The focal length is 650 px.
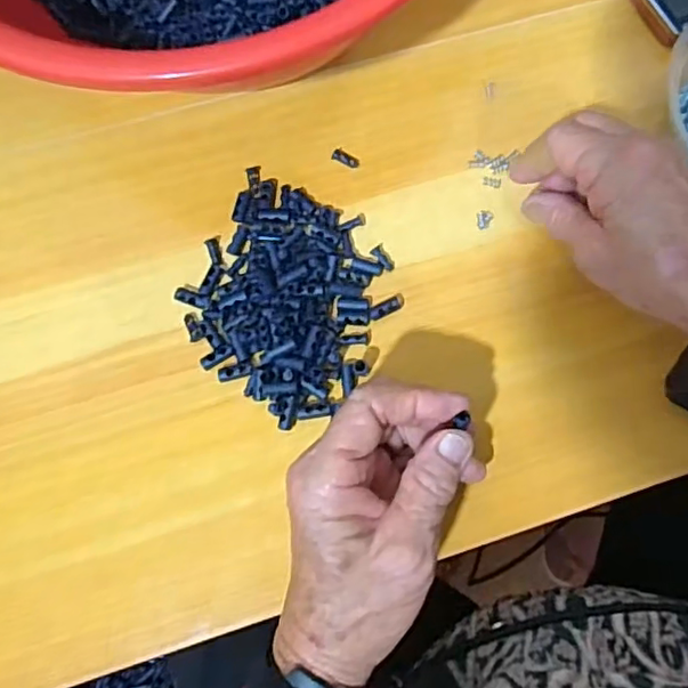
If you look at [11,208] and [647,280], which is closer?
[647,280]

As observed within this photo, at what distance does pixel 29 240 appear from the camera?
16.76 inches

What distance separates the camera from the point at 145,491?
1.299 ft

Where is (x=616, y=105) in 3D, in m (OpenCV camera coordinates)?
(0.176, -0.154, 0.380)

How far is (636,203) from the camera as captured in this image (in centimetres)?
27.5

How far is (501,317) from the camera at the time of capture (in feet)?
1.23

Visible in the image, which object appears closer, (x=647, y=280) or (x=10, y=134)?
(x=647, y=280)

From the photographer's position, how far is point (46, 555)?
0.40m

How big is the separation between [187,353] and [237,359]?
38 millimetres

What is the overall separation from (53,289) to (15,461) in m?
0.10

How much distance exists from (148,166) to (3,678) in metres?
0.29

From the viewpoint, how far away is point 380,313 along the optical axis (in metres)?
0.38

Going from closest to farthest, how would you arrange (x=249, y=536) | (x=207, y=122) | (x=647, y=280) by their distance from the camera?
1. (x=647, y=280)
2. (x=249, y=536)
3. (x=207, y=122)

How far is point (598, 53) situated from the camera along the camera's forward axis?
39.1 centimetres

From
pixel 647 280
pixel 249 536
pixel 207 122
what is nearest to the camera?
pixel 647 280

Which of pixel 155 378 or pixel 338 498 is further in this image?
pixel 155 378

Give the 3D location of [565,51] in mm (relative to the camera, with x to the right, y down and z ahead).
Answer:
(150, -199, 399)

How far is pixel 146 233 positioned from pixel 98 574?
0.19m

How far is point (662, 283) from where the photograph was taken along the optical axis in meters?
0.28

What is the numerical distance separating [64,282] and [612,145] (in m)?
0.33

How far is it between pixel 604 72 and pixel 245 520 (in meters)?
0.35

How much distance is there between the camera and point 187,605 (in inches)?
15.01

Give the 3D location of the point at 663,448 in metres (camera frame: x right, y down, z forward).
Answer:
(0.177, 0.055, 0.354)
